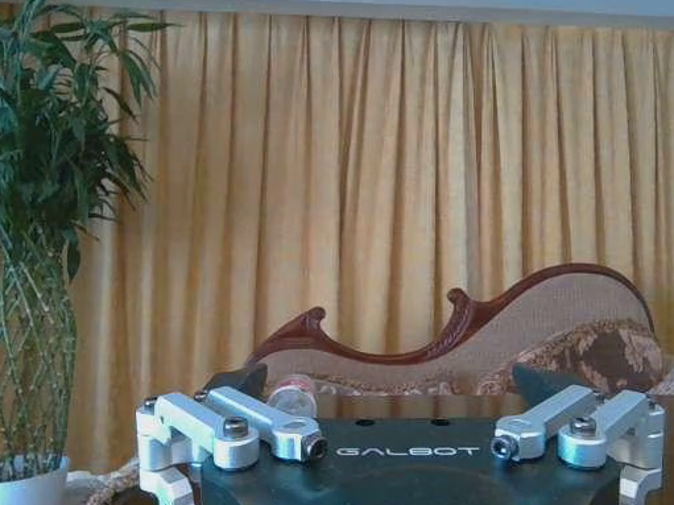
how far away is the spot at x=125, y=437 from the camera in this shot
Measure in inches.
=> 98.2 in
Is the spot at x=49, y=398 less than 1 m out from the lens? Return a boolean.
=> False
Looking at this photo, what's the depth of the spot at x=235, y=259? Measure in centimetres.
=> 258.8 cm
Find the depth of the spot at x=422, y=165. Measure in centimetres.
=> 261.3 cm
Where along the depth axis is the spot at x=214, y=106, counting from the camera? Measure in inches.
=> 103.3 in
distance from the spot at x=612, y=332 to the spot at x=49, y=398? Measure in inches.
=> 80.2 in
